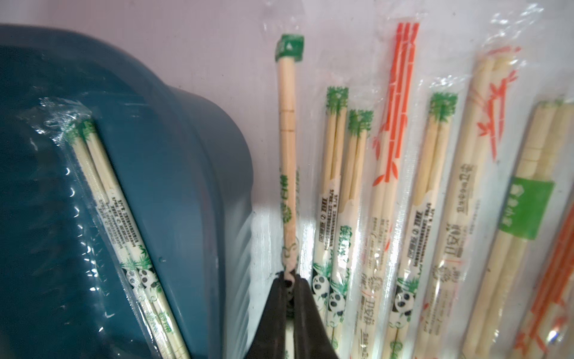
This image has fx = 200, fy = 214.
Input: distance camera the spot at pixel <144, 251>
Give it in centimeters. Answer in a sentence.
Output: From where the picture was taken, the spot at pixel <144, 251> is about 15 centimeters away.
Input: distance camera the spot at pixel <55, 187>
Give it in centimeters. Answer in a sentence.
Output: From where the picture was taken, the spot at pixel <55, 187> is about 14 centimeters away.
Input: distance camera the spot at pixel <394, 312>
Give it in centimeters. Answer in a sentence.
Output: From where the picture was taken, the spot at pixel <394, 312> is about 12 centimeters away.
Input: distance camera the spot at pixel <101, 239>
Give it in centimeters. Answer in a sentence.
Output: From where the picture was taken, the spot at pixel <101, 239> is about 15 centimeters away.
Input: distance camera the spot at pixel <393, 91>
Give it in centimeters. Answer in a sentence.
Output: From where the picture was taken, the spot at pixel <393, 91> is about 10 centimeters away.
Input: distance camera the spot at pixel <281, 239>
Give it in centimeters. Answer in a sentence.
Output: From where the picture was taken, the spot at pixel <281, 239> is about 13 centimeters away.
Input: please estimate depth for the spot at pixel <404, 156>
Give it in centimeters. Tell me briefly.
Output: The depth of the spot at pixel <404, 156> is 10 centimeters.
